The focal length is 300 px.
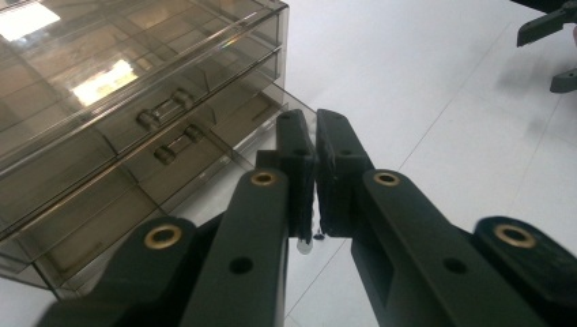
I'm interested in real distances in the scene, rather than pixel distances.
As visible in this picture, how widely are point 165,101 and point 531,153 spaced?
13.07 inches

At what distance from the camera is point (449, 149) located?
0.282 m

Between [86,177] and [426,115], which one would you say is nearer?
[86,177]

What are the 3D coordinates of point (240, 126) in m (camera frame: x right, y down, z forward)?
(-0.046, -0.036, 0.280)

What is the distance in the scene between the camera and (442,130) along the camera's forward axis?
0.968 ft

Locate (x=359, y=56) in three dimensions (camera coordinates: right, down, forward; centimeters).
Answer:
(8.5, -12.7, 35.1)

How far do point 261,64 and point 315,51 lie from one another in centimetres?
13.8

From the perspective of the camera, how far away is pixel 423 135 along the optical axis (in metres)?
0.290

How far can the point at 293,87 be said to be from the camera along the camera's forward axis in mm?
314

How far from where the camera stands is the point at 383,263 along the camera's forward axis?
0.070m

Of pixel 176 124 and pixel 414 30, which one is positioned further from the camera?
pixel 414 30

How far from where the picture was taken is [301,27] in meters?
0.375

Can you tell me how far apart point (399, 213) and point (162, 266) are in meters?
0.050

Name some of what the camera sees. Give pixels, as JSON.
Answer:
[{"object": "small clear bar handle", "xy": [163, 111]}]

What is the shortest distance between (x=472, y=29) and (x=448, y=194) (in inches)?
11.14

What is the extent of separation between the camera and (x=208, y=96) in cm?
20.5

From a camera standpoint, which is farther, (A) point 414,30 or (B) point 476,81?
(A) point 414,30

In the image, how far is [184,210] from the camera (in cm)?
23.2
